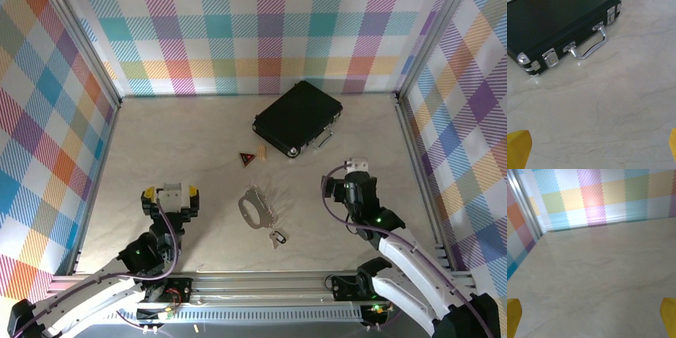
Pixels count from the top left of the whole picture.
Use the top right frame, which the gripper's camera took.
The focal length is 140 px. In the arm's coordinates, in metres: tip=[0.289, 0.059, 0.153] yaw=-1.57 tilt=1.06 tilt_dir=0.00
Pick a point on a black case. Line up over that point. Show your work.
Black case: pixel (546, 28)
Spot straight below the gripper: (600, 161)
Error right in the picture ≈ -0.108 m
Error up in the picture ≈ 0.235 m
Picture right, in the arm's axes = (cos(yaw), sin(yaw)) = (cos(-1.57), sin(-1.57)) = (0.001, -1.000)
Picture up, in the arm's axes = (-sin(yaw), cos(yaw)) = (1.000, 0.001)
Move = error right * picture right + error up * picture up = -0.108 * (0.001, -1.000) + 0.235 * (1.000, 0.001) = (0.235, 0.108) m
Goal = tip + move = (0.289, 0.059) + (0.235, 0.108) = (0.524, 0.167) m
Distance to move = sqrt(0.235^2 + 0.108^2) = 0.259 m
Lined up already (within 0.02 m)? 0.259 >= 0.02, so no
